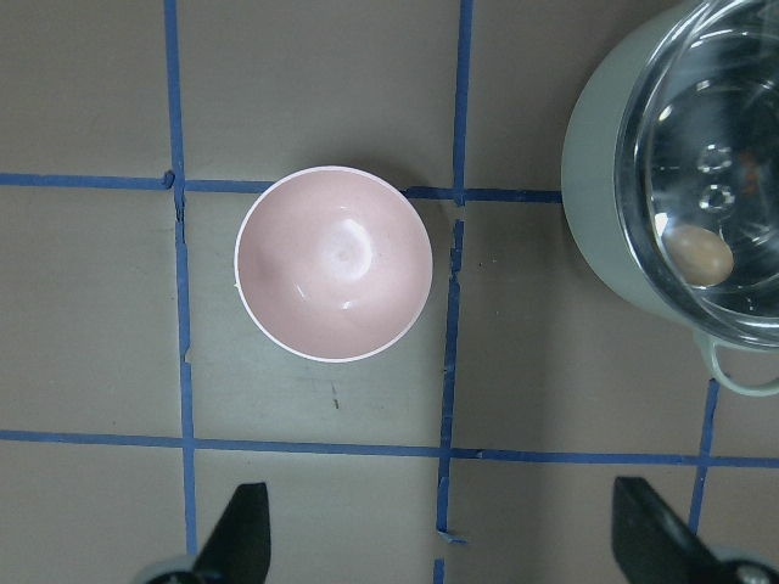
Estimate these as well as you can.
> Quick one: lateral offset from the jaws to the pink bowl at (334, 256)?
6.3 cm to the left.
> need to line up on the egg at (699, 252), how much each way
21.6 cm to the right, 6.1 cm up.
> I need the distance from the fingertips to the lid at (699, 134).
38.6 cm.
